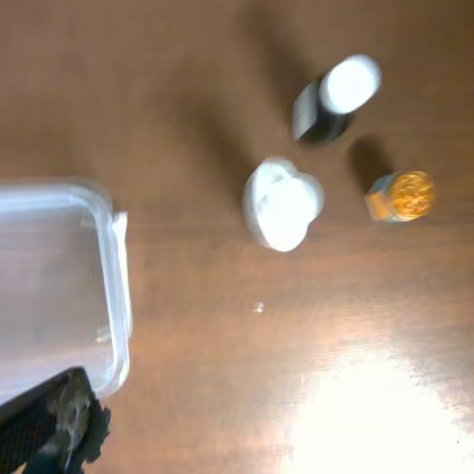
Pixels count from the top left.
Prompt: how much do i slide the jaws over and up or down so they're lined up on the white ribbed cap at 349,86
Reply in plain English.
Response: 1.3 inches right and 1.7 inches up.

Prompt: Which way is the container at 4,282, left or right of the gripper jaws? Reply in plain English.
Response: left

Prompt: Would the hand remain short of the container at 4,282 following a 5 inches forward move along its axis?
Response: yes

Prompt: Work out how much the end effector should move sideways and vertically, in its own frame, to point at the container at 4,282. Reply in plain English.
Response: Move the gripper 9.3 inches left and 4.1 inches down.

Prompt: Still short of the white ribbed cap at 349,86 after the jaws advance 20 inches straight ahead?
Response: no

